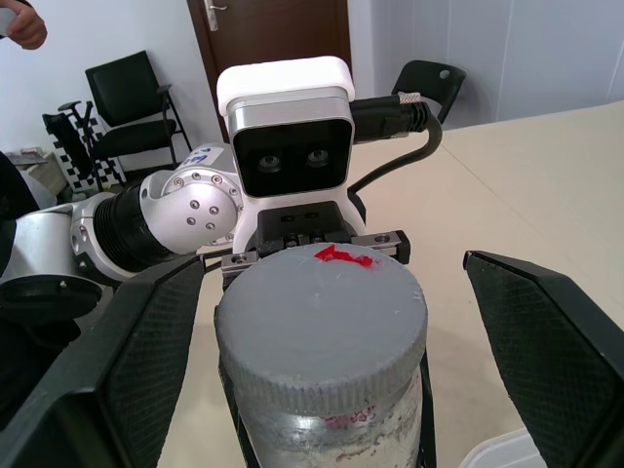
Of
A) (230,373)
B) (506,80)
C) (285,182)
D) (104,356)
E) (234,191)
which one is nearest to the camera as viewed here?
(104,356)

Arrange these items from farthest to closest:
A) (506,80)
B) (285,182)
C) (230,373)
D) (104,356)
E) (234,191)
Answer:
(506,80)
(234,191)
(285,182)
(230,373)
(104,356)

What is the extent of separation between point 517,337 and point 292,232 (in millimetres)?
93

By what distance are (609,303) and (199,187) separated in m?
0.339

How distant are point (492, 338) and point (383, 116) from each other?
0.101 m

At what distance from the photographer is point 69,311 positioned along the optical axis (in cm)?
26.4

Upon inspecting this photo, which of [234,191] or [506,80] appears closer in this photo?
[234,191]

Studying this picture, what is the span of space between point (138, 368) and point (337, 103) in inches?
3.97

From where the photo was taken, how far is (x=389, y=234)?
6.13 inches

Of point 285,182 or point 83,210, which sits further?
point 83,210

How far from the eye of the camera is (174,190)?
24.6 cm

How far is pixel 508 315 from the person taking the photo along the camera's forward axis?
0.270 feet

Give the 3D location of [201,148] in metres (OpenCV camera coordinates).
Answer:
(-0.072, -0.057, 0.266)

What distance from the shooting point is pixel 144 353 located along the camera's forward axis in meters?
0.066

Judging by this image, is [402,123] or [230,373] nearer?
[230,373]

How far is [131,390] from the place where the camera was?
62 mm

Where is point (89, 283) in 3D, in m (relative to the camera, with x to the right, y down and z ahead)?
(-0.148, 0.036, 0.262)

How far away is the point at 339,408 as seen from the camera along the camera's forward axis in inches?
2.83

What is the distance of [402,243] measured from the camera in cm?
15.3

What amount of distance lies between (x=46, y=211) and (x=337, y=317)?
259mm

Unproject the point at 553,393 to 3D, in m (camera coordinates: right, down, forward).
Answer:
(0.044, 0.029, 0.068)

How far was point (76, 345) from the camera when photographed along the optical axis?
6.2 centimetres
